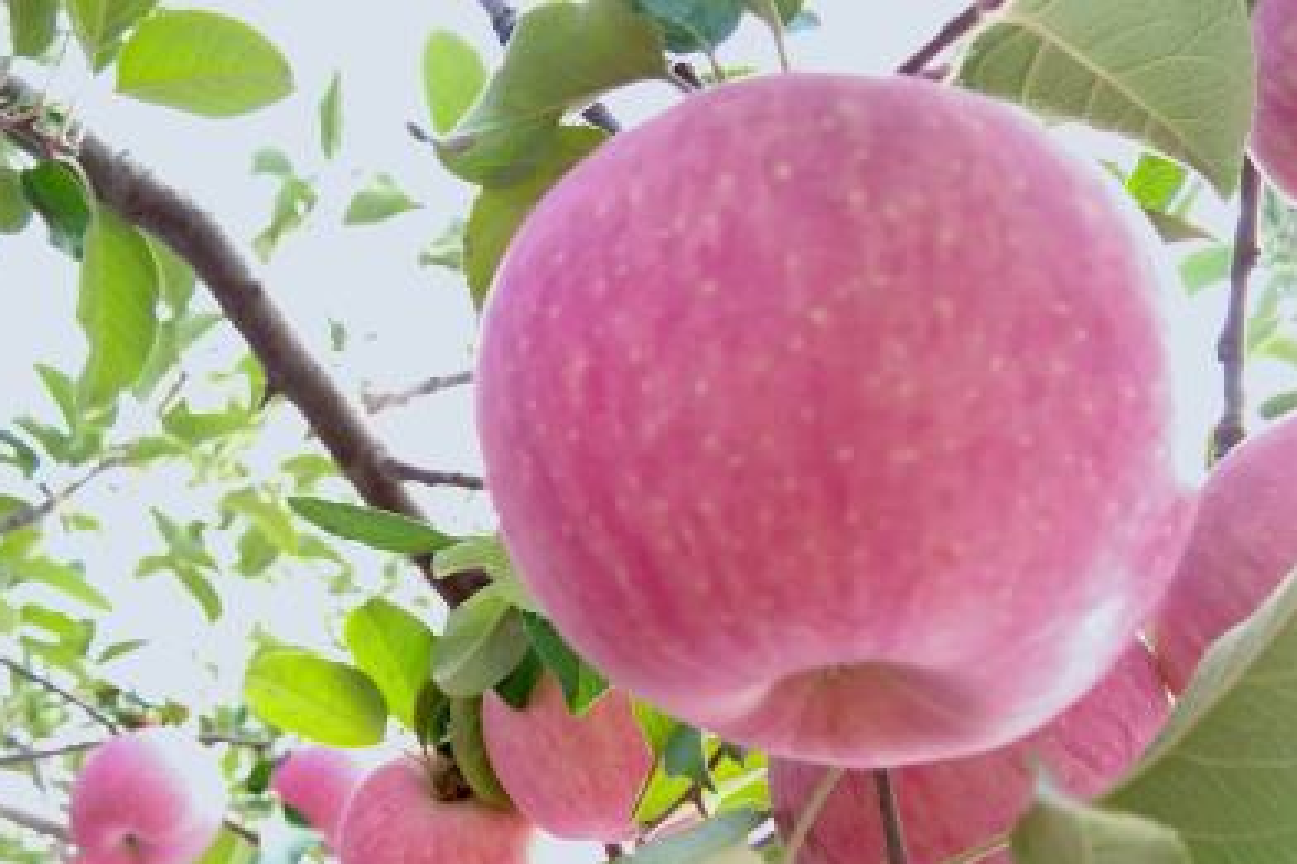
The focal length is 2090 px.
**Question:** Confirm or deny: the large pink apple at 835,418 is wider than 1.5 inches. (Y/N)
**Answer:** Y

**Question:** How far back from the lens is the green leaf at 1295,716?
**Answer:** 10.5 inches

